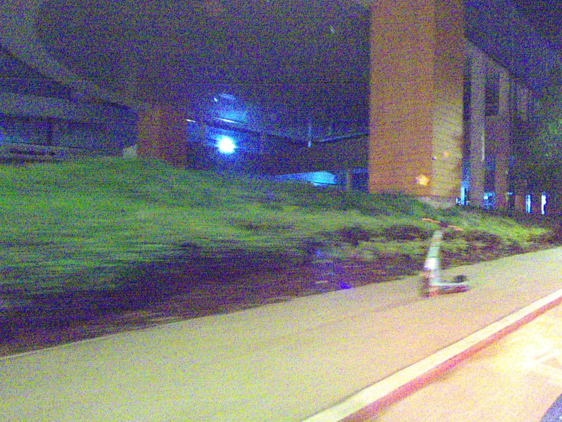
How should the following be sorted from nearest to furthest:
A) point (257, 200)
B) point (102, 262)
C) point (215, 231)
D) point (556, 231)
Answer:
point (102, 262)
point (215, 231)
point (257, 200)
point (556, 231)

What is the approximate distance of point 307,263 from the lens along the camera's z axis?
23.5 ft

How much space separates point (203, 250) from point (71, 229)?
176 cm

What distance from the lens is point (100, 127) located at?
44.6 metres

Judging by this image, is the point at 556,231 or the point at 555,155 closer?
the point at 556,231

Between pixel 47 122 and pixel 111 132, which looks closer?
pixel 47 122

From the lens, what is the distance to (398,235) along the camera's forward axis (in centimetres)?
1042

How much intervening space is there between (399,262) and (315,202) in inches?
149

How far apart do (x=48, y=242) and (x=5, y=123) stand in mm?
53849

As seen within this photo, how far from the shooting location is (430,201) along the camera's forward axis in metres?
16.2

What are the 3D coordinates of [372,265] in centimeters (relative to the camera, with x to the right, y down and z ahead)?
(191, 110, 781)

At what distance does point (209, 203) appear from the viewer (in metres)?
8.38

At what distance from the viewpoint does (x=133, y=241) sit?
455 centimetres

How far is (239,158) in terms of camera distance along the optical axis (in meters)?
45.2

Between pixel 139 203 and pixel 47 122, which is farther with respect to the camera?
pixel 47 122

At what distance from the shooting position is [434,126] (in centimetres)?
1598

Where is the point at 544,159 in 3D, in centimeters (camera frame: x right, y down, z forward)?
(1543, -288, 2196)

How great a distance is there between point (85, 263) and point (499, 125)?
98.0ft

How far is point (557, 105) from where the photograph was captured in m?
21.4

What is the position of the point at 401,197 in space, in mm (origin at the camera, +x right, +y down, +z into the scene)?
(4536, -510, 14082)

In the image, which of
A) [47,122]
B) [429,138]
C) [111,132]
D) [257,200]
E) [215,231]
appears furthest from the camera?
[111,132]

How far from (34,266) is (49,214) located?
114 centimetres

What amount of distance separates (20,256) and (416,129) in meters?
16.1
